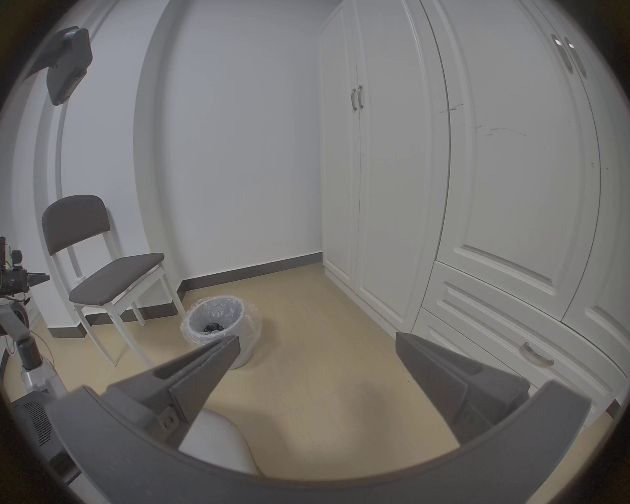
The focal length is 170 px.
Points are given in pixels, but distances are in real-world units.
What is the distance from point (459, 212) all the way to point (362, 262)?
0.509 meters

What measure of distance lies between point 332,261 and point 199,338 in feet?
2.820

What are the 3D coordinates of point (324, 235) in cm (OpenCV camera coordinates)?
(6.2, -11.6, 116.3)

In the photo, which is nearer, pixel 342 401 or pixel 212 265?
pixel 342 401

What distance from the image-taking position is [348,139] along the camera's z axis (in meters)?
0.707

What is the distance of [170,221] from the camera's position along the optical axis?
2.944ft

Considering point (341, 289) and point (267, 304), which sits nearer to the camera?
point (267, 304)

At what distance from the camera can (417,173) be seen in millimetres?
456

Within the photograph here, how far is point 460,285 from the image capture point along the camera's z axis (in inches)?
15.17

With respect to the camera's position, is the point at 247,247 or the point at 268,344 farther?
the point at 247,247

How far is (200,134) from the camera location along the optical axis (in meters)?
0.799

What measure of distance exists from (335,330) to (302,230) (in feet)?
2.620

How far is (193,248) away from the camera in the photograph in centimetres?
102.0

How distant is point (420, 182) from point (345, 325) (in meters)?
0.712

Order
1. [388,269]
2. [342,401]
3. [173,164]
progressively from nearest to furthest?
[342,401] < [388,269] < [173,164]

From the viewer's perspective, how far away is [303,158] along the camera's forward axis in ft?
3.712

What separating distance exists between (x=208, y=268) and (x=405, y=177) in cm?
129.1

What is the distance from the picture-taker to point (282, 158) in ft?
3.528

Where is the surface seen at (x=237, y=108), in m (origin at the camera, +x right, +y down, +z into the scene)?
(-0.499, -0.931, 0.828)

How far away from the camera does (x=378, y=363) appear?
60.2cm

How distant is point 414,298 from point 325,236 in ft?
2.303

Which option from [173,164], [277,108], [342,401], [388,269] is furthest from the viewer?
[277,108]

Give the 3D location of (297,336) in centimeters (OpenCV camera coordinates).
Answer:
(-8.2, 39.8, 76.0)
